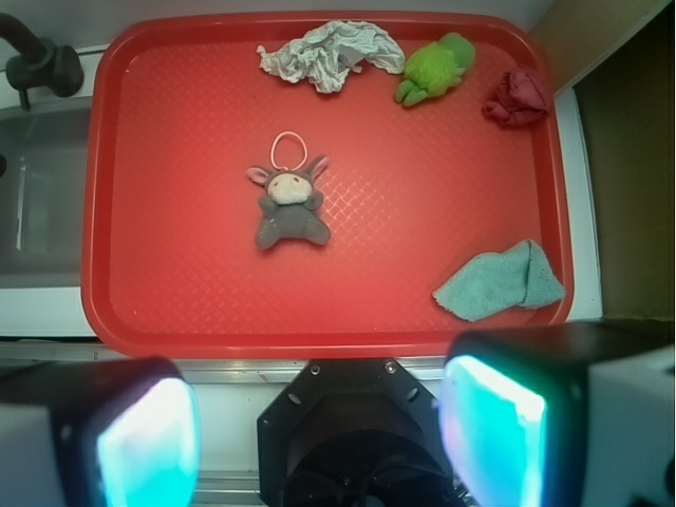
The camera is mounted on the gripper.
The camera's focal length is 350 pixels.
More than 60 centimeters between the camera and the spot at (15, 213)?
A: No B: Yes
A
Tell me the distance from the camera to the spot at (616, 173).
A: 28.3 centimeters B: 61.9 centimeters
A
Need depth of the spot at (95, 144) from the camera.
A: 28.7 centimeters B: 17.7 centimeters C: 46.5 centimeters D: 10.9 centimeters
A
